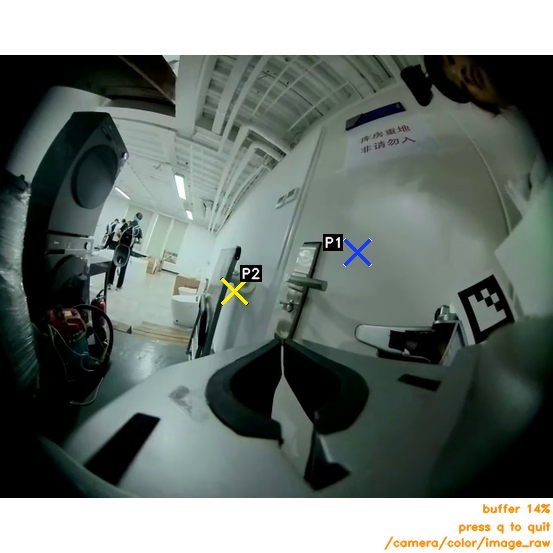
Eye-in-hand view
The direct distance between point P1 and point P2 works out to 94 cm.
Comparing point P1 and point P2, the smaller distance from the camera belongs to point P1.
